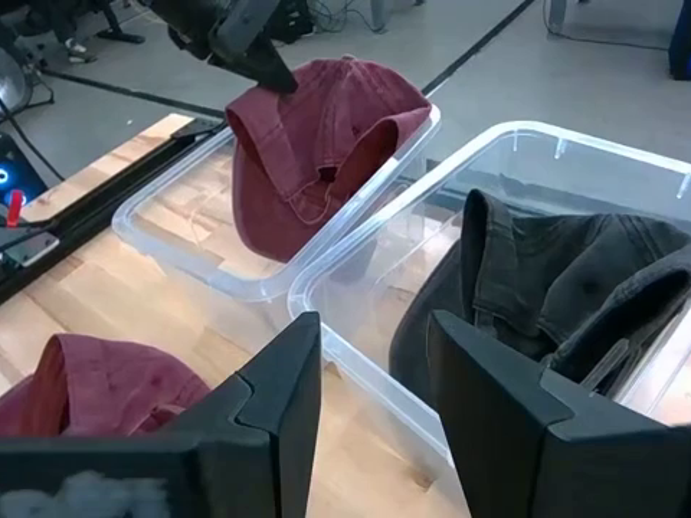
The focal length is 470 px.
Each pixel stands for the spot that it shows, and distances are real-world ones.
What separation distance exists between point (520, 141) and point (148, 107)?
318.6 cm

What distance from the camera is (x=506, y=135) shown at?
0.371m

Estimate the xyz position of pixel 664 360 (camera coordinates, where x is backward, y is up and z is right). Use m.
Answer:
(-0.216, -0.047, 0.147)

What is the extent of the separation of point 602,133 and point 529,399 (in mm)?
2382

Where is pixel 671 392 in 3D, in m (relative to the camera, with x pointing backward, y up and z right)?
(-0.356, -0.101, 0.247)

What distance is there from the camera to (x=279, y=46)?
350.1cm

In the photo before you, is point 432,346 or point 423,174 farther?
point 423,174

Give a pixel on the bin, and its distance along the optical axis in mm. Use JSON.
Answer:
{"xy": [190, 238], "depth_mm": 587}

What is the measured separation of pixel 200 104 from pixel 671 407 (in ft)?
9.950

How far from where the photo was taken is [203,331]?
47.4 cm

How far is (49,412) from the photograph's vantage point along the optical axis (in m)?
0.384

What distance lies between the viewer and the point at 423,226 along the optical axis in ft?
1.180

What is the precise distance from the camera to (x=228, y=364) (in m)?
0.441

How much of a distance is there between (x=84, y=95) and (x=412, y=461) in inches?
152.89

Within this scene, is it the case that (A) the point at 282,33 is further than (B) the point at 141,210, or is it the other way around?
(A) the point at 282,33

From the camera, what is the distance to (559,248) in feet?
1.203

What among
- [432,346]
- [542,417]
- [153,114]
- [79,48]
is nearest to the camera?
[542,417]

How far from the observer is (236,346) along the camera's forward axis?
45.4cm
